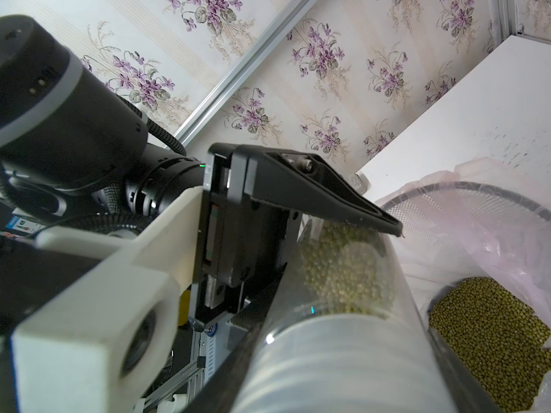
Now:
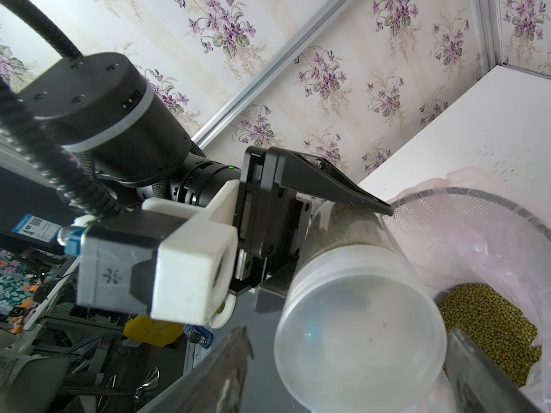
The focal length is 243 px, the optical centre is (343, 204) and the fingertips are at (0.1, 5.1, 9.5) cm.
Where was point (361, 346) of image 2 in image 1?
out of view
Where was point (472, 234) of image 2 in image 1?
[484, 233]
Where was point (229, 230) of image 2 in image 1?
[159, 280]
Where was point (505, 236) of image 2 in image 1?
[521, 238]
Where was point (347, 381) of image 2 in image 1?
out of view
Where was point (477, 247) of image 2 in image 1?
[488, 246]
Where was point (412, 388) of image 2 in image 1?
out of view
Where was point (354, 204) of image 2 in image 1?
[351, 222]
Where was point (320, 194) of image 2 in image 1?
[306, 209]
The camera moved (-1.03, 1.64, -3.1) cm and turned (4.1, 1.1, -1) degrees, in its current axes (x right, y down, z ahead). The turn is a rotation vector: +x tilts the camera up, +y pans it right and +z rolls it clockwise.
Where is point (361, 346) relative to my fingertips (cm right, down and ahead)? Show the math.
Match in image 1: out of view, so can't triangulate
Estimated depth ≈ 8.9 cm
Right of the camera ≈ 0.6 cm
Down from the camera ≈ 4.9 cm
Offset = (right, down, depth) − fingertips = (0.6, 4.9, 8.9) − (0.1, 5.1, 9.5) = (0.5, -0.2, -0.6) cm
Would the fingertips close on that exact spot? yes
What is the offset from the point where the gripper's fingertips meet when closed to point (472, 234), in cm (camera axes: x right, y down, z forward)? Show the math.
Match in image 1: (484, 233)
Lens distortion: small
Without the rotation = (484, 233) rotated by (-4.1, -1.1, 1) degrees = (479, 253)
Parallax in y = 253 − 234 = 19 px
Pixels from centre = 253 − 204 = 49 px
Depth = (focal length × move down − pixels from centre × move ahead) ÷ parallax = (243 × 1.64 − 49 × (-3.1)) ÷ 19 = (398.52 − (-151.9)) ÷ 19 = 550.42 ÷ 19 = 29.0 cm
Right of the camera ≈ 15.4 cm
Down from the camera ≈ 3.4 cm
Offset = (right, down, depth) − fingertips = (15.4, 3.4, 29.0) − (0.1, 5.1, 9.5) = (15.3, -1.7, 19.5) cm
Would the fingertips close on that exact spot? no
